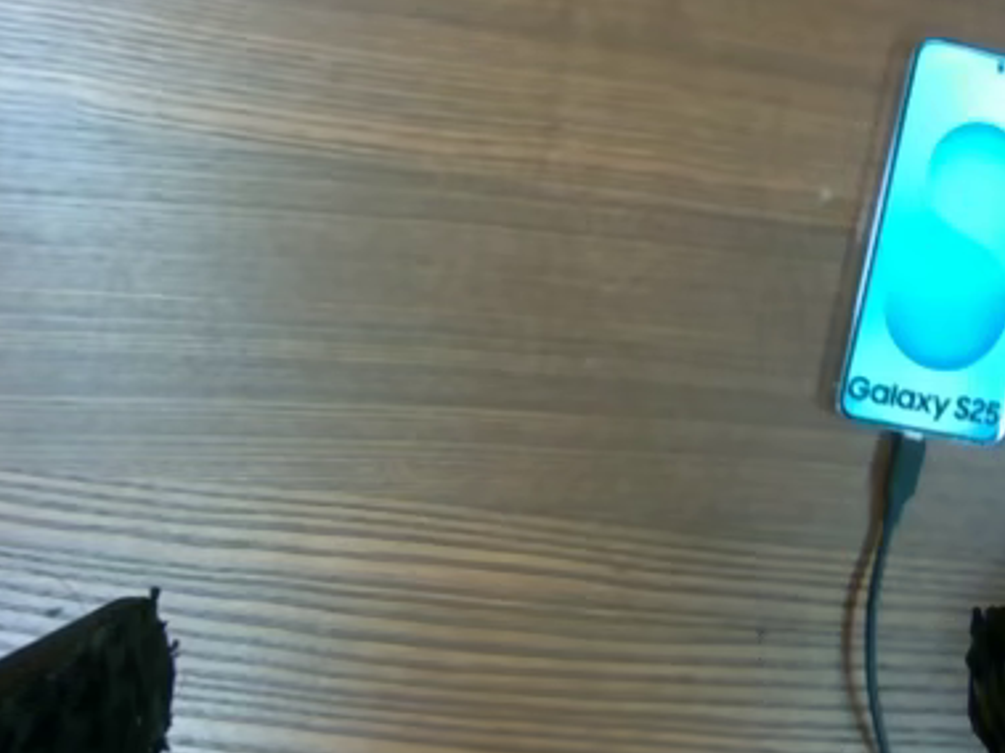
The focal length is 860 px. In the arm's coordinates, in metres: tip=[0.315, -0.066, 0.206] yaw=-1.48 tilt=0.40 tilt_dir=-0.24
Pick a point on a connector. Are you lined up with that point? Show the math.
Connector: pixel (900, 465)
Where the gripper would land: (502, 394)
Error right in the image ≈ 0.155 m
Error up in the image ≈ -0.029 m
Image right, in the arm's axes = (cos(yaw), sin(yaw)) = (cos(-1.48), sin(-1.48)) = (0.091, -0.996)
Image up, in the arm's axes = (-sin(yaw), cos(yaw)) = (0.996, 0.091)
Move = error right × image right + error up × image up = 0.155 × (0.091, -0.996) + (-0.029) × (0.996, 0.091) = (-0.015, -0.157) m
Target = tip + move = (0.315, -0.066) + (-0.015, -0.157) = (0.300, -0.223) m
Distance to move = √((-0.015)² + (-0.157)²) = 0.158 m
Lined up (within 0.02 m)? 0.158 ≥ 0.02, so no
